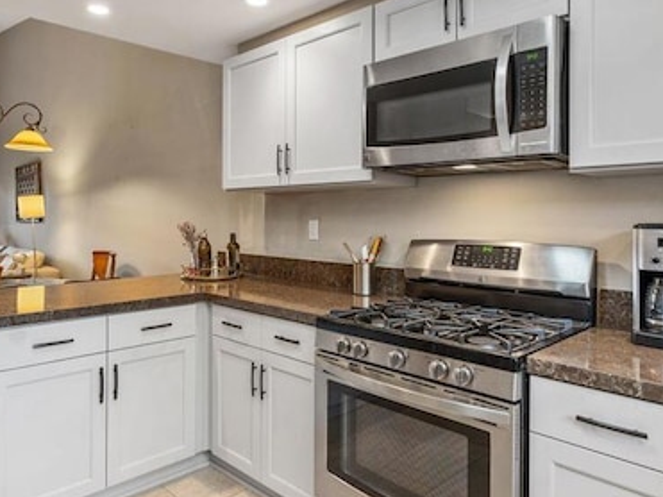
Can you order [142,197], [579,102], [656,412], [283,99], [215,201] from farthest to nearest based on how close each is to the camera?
[142,197] > [215,201] > [283,99] > [579,102] > [656,412]

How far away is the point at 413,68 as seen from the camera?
2170mm

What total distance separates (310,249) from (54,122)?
4.79 metres

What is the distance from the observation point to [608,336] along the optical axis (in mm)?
1870

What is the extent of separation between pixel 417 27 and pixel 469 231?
88 centimetres

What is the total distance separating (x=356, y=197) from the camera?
285 centimetres

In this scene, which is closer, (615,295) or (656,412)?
(656,412)

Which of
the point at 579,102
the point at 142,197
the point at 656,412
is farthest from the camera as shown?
the point at 142,197

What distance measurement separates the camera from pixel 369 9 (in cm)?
235

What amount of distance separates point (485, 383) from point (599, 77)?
3.35 ft

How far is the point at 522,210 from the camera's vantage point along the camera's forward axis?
7.36ft

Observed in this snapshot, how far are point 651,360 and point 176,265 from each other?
3.68 metres

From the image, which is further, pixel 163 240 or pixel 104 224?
pixel 104 224

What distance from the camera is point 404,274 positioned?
2.53 m

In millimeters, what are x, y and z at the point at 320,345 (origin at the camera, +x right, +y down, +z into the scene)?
(-48, 368, 2098)

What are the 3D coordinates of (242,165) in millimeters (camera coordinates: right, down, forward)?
(-508, -470, 3006)

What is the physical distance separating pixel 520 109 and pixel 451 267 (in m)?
0.74

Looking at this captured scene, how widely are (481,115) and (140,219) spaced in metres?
3.77

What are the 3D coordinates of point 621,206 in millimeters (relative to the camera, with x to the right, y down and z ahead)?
(1019, -153, 2001)

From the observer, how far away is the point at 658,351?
66.8 inches

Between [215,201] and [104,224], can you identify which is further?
[104,224]

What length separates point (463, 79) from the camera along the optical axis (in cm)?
202

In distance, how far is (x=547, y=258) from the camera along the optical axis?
2.11 meters
